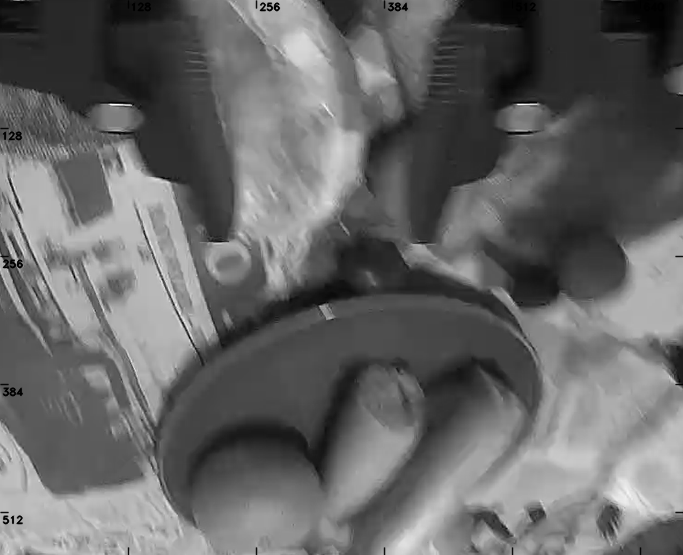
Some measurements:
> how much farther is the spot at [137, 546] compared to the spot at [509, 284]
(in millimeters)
Approximately 62 mm.
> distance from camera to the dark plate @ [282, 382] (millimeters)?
Approximately 244 mm.
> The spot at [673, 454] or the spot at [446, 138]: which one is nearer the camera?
The spot at [446, 138].
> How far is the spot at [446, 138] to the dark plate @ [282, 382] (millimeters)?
Approximately 174 mm.
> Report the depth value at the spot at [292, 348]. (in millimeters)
Approximately 226 mm.
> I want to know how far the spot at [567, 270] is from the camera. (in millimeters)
Approximately 229 mm.
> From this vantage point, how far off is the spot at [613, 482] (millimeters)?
Approximately 152 mm.
